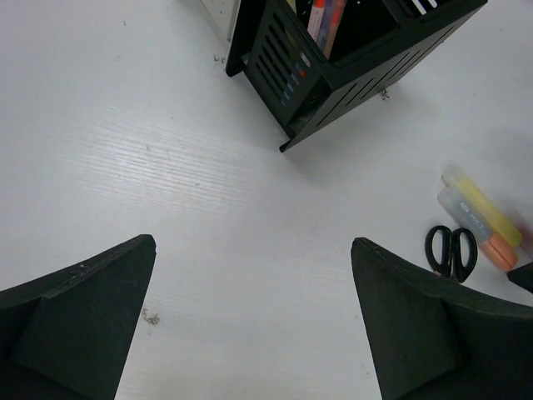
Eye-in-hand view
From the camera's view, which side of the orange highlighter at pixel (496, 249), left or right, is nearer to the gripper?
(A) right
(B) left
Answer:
(B)
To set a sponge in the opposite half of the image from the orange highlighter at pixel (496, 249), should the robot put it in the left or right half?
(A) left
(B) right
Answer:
(A)
